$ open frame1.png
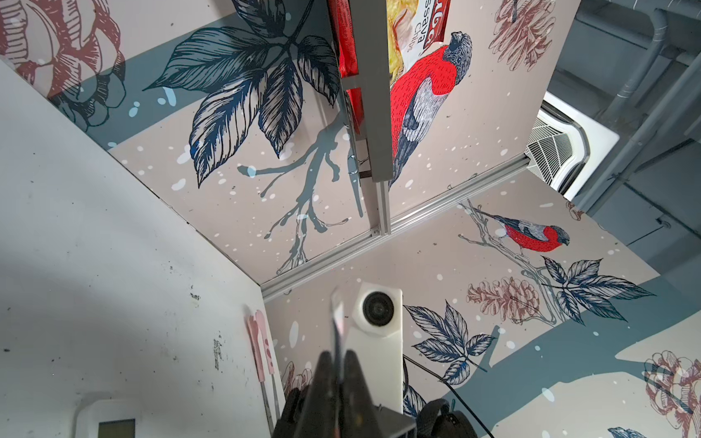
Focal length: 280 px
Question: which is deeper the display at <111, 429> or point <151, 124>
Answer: point <151, 124>

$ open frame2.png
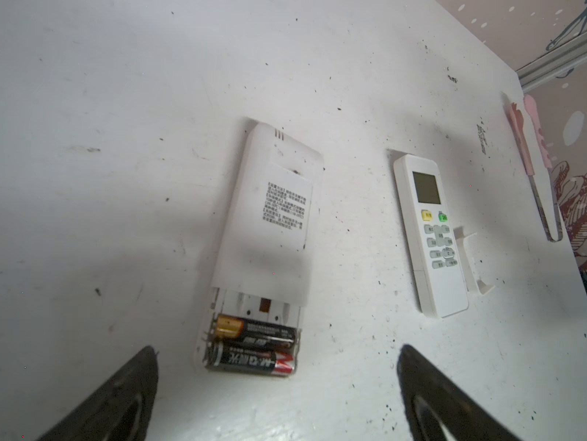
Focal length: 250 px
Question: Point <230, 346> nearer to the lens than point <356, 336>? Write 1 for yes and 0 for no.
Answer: 1

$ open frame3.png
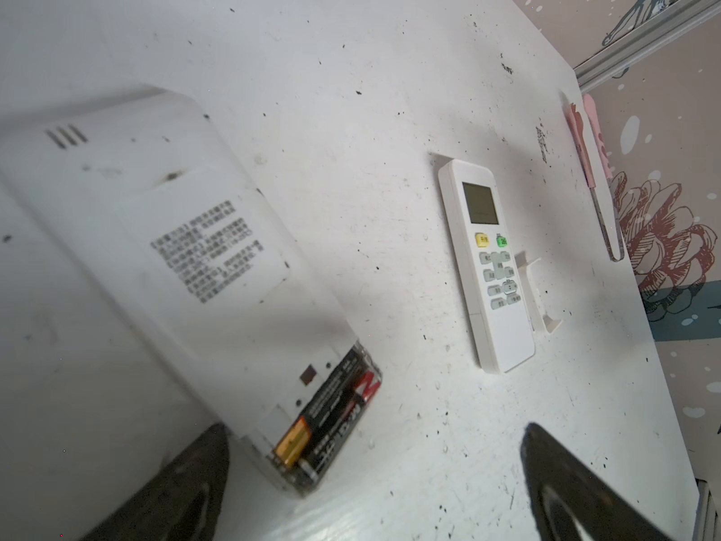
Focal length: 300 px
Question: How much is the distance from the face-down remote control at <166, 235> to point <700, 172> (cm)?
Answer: 76.4

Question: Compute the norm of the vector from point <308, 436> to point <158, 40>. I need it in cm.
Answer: 14.8

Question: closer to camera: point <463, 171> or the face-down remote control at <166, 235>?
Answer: face-down remote control at <166, 235>

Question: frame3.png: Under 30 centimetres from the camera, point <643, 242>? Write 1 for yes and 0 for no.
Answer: 0

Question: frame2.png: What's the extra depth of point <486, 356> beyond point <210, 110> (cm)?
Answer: 11.4

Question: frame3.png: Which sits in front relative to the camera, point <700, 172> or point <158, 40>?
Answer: point <158, 40>

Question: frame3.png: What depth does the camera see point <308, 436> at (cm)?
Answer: 10.8

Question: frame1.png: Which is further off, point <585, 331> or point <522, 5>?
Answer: point <585, 331>

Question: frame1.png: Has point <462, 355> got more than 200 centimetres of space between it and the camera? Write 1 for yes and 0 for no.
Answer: 0

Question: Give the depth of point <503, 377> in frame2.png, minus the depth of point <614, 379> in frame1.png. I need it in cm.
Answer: -38.4

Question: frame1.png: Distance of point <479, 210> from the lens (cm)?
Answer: 89.7

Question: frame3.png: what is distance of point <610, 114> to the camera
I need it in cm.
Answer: 58.9

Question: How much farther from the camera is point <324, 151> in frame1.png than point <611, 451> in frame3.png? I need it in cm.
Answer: 31.6

